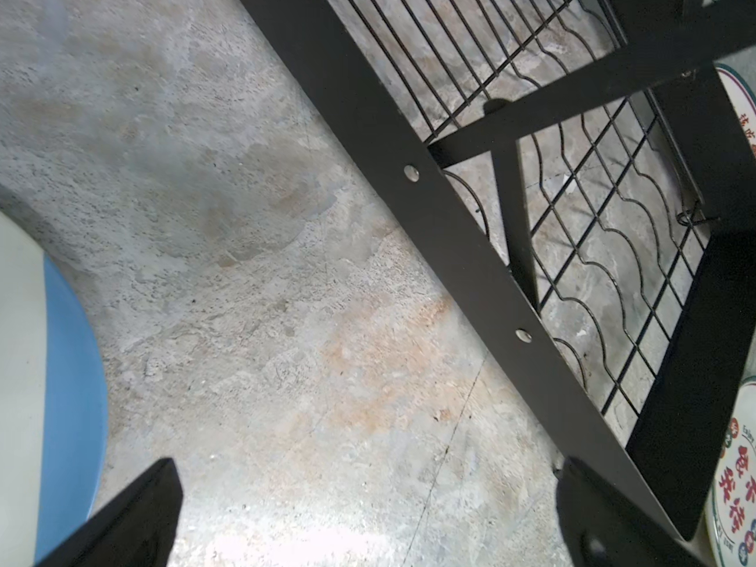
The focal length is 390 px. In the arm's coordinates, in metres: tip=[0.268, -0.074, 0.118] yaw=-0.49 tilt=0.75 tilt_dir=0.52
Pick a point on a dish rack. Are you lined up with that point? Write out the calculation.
Dish rack: at (494, 43)
Spot straight below the gripper: (264, 393)
Error right in the picture: about 0.157 m
Error up in the picture: about 0.218 m
Picture right, in the arm's axes = (cos(yaw), sin(yaw)) = (cos(-0.49), sin(-0.49)) = (0.882, -0.471)
Picture up, in the arm's axes = (-sin(yaw), cos(yaw)) = (0.471, 0.882)
Move = error right * picture right + error up * picture up = 0.157 * (0.882, -0.471) + 0.218 * (0.471, 0.882) = (0.241, 0.118) m
Goal = tip + move = (0.268, -0.074) + (0.241, 0.118) = (0.509, 0.044) m
Distance to move = sqrt(0.241^2 + 0.118^2) = 0.268 m
Lined up (within 0.02 m)? 0.268 >= 0.02, so no
